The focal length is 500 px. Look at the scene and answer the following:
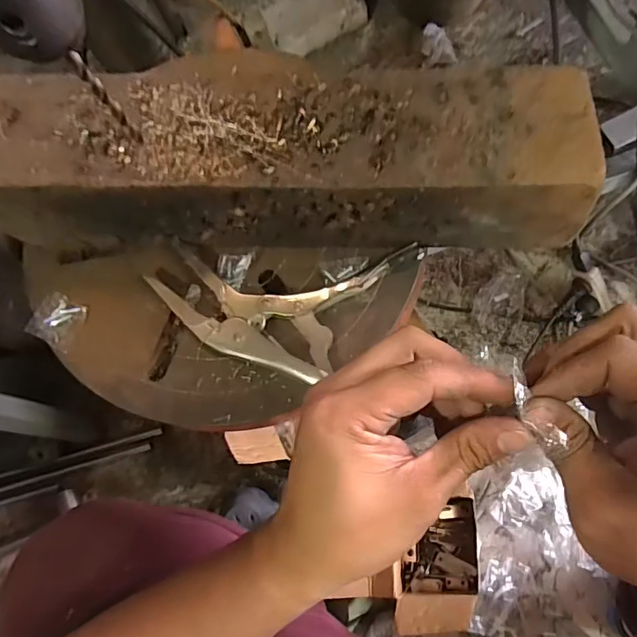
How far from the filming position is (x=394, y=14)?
1.11 metres

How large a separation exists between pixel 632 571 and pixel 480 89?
0.955 ft

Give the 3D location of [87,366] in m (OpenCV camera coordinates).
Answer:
(-0.162, 0.041, 0.410)

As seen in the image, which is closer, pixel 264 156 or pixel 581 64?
pixel 264 156

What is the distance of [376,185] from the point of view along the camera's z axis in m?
0.32

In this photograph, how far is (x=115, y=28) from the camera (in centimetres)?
48.8

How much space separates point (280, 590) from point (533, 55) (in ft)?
3.73

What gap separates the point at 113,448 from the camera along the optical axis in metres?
0.98

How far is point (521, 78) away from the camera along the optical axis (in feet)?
1.05

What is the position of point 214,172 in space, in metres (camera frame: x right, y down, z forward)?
(-0.056, -0.083, 0.344)

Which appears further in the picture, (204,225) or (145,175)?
(204,225)

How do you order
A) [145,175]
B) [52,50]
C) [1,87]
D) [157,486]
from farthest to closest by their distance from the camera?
[157,486] → [1,87] → [145,175] → [52,50]

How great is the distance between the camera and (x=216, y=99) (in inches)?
14.21

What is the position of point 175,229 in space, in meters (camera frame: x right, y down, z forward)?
(-0.094, -0.057, 0.403)

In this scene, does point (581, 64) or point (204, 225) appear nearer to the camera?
point (204, 225)

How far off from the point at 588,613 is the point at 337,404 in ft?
2.46

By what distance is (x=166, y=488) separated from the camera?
0.93m

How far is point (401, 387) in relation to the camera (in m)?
0.23

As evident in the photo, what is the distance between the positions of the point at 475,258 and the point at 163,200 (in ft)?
2.31

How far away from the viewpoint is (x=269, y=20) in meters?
1.06

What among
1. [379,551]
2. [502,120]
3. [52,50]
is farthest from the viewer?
[502,120]

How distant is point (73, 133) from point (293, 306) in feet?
0.54

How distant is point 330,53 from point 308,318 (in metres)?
0.96
